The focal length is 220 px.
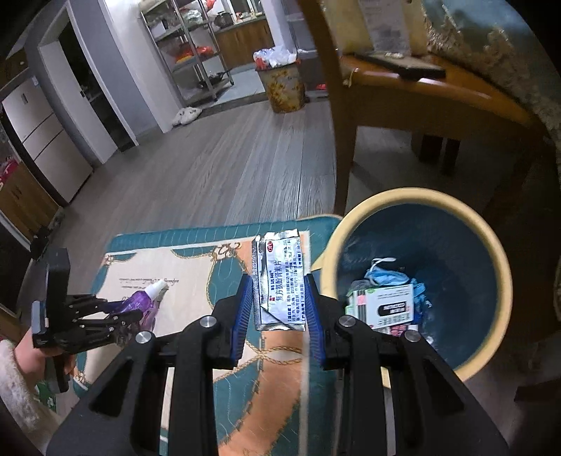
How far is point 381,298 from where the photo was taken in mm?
324

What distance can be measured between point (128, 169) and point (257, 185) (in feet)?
4.117

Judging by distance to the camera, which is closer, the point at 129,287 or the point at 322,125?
the point at 129,287

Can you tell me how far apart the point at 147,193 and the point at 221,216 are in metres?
0.585

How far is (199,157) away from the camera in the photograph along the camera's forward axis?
104.0cm

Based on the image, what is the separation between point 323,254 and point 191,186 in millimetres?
800

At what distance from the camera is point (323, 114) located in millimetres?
1001

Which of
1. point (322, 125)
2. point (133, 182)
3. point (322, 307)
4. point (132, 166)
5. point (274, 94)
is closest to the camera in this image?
point (322, 307)

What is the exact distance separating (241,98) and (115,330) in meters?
1.833

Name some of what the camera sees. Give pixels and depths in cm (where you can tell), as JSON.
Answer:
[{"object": "patterned waste bin", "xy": [285, 89], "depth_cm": 98.3}, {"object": "metal shelf", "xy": [189, 53]}, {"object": "bottle", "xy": [142, 298], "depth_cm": 27.2}, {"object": "wooden chair", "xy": [414, 88], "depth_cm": 18.0}, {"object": "yellow-rimmed blue bin", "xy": [351, 218], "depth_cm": 26.1}, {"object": "small box", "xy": [384, 307], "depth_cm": 31.9}]

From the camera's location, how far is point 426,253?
314 mm

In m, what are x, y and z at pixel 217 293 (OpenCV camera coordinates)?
(-0.084, 0.089, 0.284)

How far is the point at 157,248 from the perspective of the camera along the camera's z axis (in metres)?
0.364

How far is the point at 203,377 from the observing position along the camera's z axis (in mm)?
48

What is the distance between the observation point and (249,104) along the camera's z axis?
54.18 inches

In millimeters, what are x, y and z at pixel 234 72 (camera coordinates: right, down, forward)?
(-635, -2329, 2521)

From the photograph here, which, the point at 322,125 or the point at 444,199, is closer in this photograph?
the point at 444,199

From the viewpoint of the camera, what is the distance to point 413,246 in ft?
1.054
